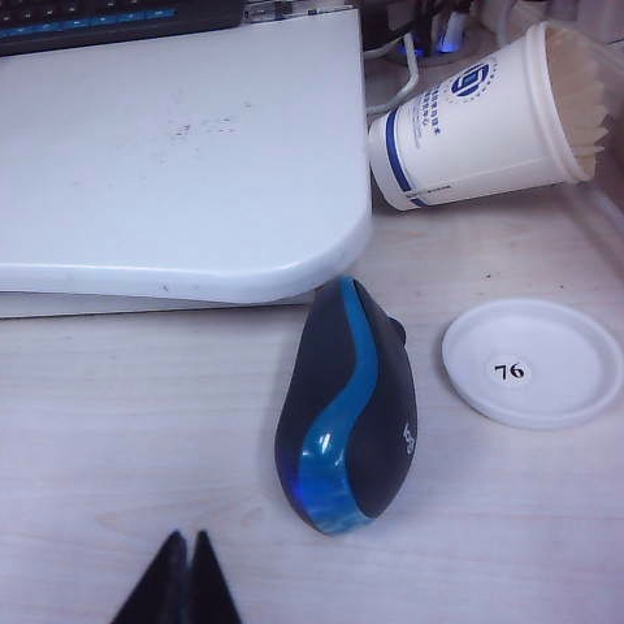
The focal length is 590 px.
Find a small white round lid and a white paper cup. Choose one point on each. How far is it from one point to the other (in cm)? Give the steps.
Small white round lid: at (531, 363), depth ≈ 24.6 cm
White paper cup: at (481, 133), depth ≈ 27.2 cm
Offset across the image ≈ 10.3 cm
Depth offset = 27.2 - 24.6 = 2.6 cm
Total distance = √(offset across the image² + depth offset²) = √(10.3² + 2.6²) = 10.6 cm
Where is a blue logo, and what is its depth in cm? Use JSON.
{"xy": [467, 83], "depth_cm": 27.7}
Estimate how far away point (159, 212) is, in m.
0.280
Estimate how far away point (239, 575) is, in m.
0.208
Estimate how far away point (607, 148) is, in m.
0.338
